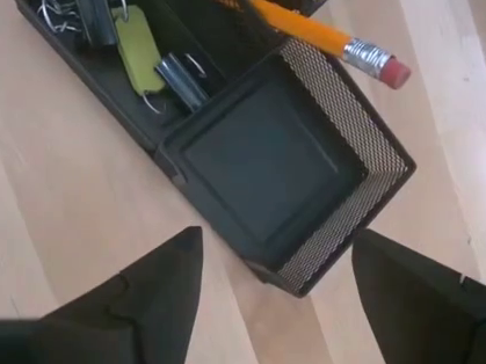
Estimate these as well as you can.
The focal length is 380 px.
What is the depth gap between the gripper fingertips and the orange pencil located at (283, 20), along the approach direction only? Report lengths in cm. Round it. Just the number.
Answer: 6
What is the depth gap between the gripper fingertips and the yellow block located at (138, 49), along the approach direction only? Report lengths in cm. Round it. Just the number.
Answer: 12
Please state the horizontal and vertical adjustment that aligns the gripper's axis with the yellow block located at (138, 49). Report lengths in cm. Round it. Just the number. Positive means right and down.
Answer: -7, -5
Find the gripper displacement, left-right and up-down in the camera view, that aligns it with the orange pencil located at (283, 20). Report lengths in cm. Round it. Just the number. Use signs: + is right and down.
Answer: 0, -6
